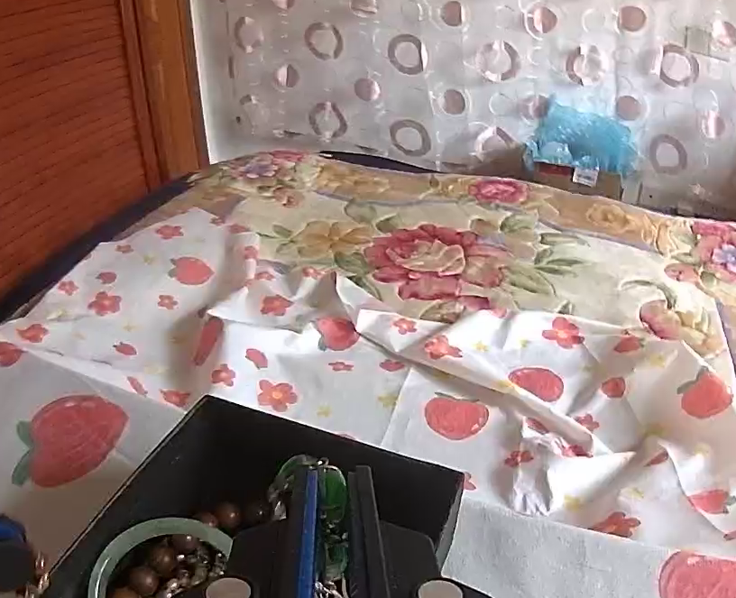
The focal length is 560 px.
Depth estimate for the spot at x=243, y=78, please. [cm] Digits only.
209.0
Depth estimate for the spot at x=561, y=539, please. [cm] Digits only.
24.1
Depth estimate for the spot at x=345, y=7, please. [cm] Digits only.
182.3
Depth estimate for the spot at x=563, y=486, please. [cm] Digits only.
54.1
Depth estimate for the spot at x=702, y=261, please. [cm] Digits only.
101.5
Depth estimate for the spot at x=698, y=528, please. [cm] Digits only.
41.1
